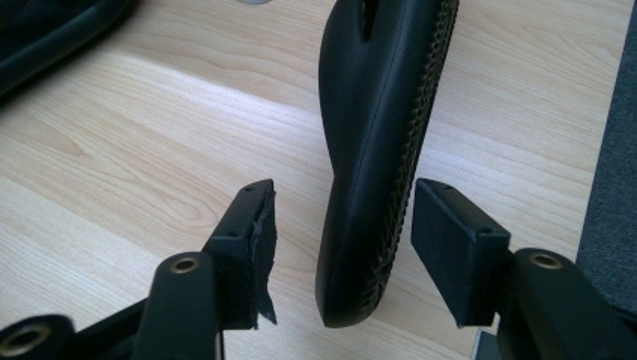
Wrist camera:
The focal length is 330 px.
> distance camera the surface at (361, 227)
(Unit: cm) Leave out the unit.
13.0
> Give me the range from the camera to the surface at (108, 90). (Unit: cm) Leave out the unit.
25.6
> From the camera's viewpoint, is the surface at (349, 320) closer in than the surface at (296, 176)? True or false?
True
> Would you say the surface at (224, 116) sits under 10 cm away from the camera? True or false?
False
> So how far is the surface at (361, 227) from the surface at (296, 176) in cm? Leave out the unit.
10.5
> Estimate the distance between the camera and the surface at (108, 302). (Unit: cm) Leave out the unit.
20.8
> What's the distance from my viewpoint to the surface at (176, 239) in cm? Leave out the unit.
21.8
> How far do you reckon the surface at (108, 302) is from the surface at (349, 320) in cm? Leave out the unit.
16.1
